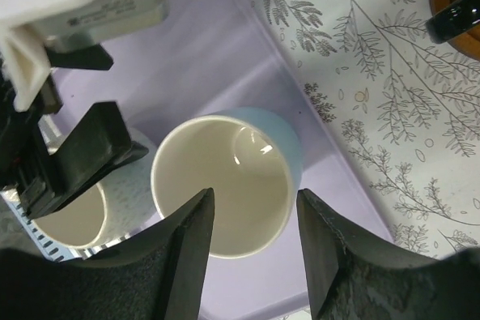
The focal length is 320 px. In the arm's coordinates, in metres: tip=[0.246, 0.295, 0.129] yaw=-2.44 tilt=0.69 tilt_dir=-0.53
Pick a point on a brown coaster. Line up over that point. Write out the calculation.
Brown coaster: pixel (479, 43)
Where the gripper would land: (295, 145)
Error right in the image ≈ 0.120 m
Error up in the image ≈ 0.077 m
Image right, in the arm's axes = (cos(yaw), sin(yaw)) = (cos(-2.44), sin(-2.44)) = (-0.764, -0.645)
Image up, in the arm's axes = (-sin(yaw), cos(yaw)) = (0.645, -0.764)
Move = error right × image right + error up × image up = 0.120 × (-0.764, -0.645) + 0.077 × (0.645, -0.764) = (-0.042, -0.136) m
Goal = tip + move = (0.246, 0.295) + (-0.042, -0.136) = (0.204, 0.159) m
Length of the move = √((-0.042)² + (-0.136)²) = 0.142 m
Lined up before moving (within 0.02 m)? 0.142 ≥ 0.02, so no
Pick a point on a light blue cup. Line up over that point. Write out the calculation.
Light blue cup: pixel (242, 152)
Where the gripper would land: (295, 145)
Error right in the image ≈ -0.040 m
Error up in the image ≈ -0.004 m
Image right, in the arm's axes = (cos(yaw), sin(yaw)) = (cos(-2.44), sin(-2.44)) = (-0.764, -0.645)
Image up, in the arm's axes = (-sin(yaw), cos(yaw)) = (0.645, -0.764)
Move = error right × image right + error up × image up = -0.040 × (-0.764, -0.645) + (-0.004) × (0.645, -0.764) = (0.028, 0.029) m
Goal = tip + move = (0.246, 0.295) + (0.028, 0.029) = (0.274, 0.324) m
Length of the move = √(0.028² + 0.029²) = 0.040 m
Lined up before moving (within 0.02 m)? 0.040 ≥ 0.02, so no
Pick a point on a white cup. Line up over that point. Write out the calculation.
White cup: pixel (116, 205)
Where the gripper would land: (295, 145)
Error right in the image ≈ -0.116 m
Error up in the image ≈ -0.035 m
Image right, in the arm's axes = (cos(yaw), sin(yaw)) = (cos(-2.44), sin(-2.44)) = (-0.764, -0.645)
Image up, in the arm's axes = (-sin(yaw), cos(yaw)) = (0.645, -0.764)
Move = error right × image right + error up × image up = -0.116 × (-0.764, -0.645) + (-0.035) × (0.645, -0.764) = (0.066, 0.102) m
Goal = tip + move = (0.246, 0.295) + (0.066, 0.102) = (0.312, 0.397) m
Length of the move = √(0.066² + 0.102²) = 0.121 m
Lined up before moving (within 0.02 m)? 0.121 ≥ 0.02, so no
